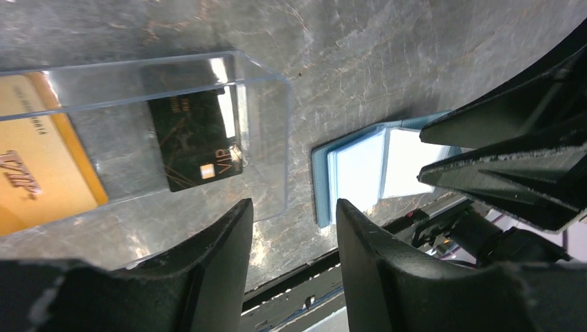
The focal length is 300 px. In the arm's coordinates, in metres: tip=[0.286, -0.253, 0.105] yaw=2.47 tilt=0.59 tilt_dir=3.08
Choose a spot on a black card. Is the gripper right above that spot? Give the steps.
Black card: at (196, 131)
Where the gripper would land: (233, 133)
Error right in the picture ≈ -0.025 m
Error up in the picture ≈ 0.009 m
Picture right, in the arm's axes = (cos(yaw), sin(yaw)) = (cos(2.47), sin(2.47)) = (-0.783, 0.622)
Picture up, in the arm's axes = (-sin(yaw), cos(yaw)) = (-0.622, -0.783)
Move = error right × picture right + error up × picture up = -0.025 × (-0.783, 0.622) + 0.009 × (-0.622, -0.783) = (0.014, -0.023) m
Goal = tip + move = (0.286, -0.253) + (0.014, -0.023) = (0.300, -0.276) m
Length of the move = √(0.014² + (-0.023)²) = 0.027 m
Lined up (within 0.02 m)? 0.027 ≥ 0.02, so no
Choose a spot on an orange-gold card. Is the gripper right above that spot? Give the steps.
Orange-gold card: at (52, 189)
Where the gripper would land: (233, 133)
Error right in the picture ≈ -0.114 m
Error up in the picture ≈ -0.011 m
Picture right, in the arm's axes = (cos(yaw), sin(yaw)) = (cos(2.47), sin(2.47)) = (-0.783, 0.622)
Picture up, in the arm's axes = (-sin(yaw), cos(yaw)) = (-0.622, -0.783)
Move = error right × picture right + error up × picture up = -0.114 × (-0.783, 0.622) + (-0.011) × (-0.622, -0.783) = (0.096, -0.062) m
Goal = tip + move = (0.286, -0.253) + (0.096, -0.062) = (0.382, -0.315) m
Length of the move = √(0.096² + (-0.062)²) = 0.114 m
Lined up (within 0.02 m)? 0.114 ≥ 0.02, so no
